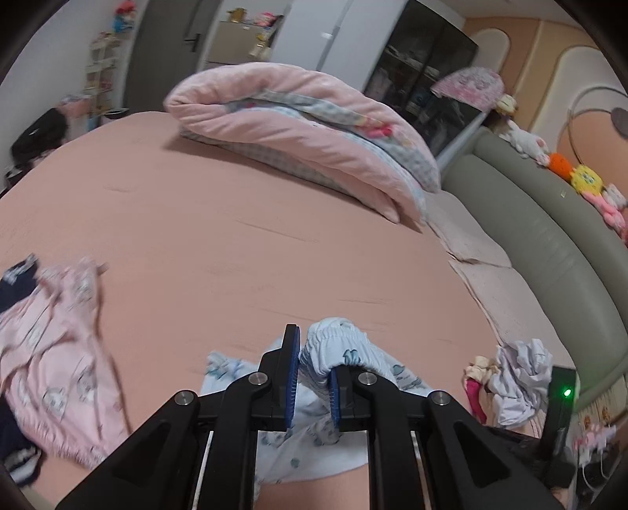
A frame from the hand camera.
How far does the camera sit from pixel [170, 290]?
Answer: About 30.3 cm.
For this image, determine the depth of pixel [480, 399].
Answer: About 31.4 cm.
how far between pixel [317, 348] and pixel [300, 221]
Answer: About 47.0 cm.
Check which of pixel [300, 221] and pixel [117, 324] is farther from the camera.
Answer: Pixel [300, 221].
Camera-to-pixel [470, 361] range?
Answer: About 41.3 cm.
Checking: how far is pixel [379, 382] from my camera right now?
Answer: About 7.6 cm.
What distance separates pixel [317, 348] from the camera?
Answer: About 10.1 cm.
